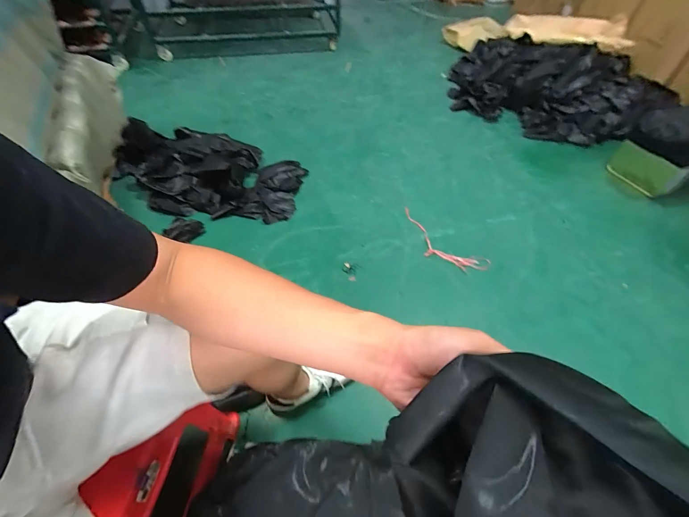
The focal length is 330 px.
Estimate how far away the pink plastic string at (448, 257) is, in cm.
117.6
